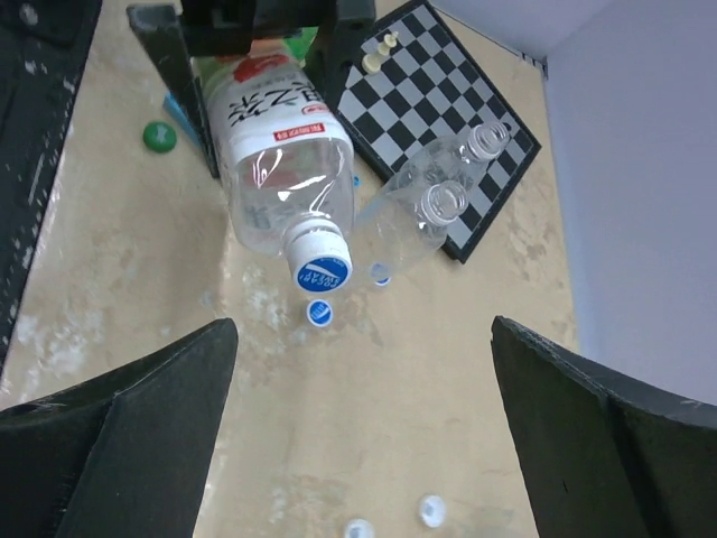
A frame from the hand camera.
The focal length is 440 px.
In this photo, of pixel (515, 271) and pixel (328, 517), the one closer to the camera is pixel (328, 517).
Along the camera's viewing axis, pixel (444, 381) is 53.5 cm out.
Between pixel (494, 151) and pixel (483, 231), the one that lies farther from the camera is pixel (483, 231).
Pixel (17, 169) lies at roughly 36.3 cm from the camera.
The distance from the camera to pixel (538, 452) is 11.0 cm.
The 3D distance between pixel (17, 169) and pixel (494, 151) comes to 40.3 cm.
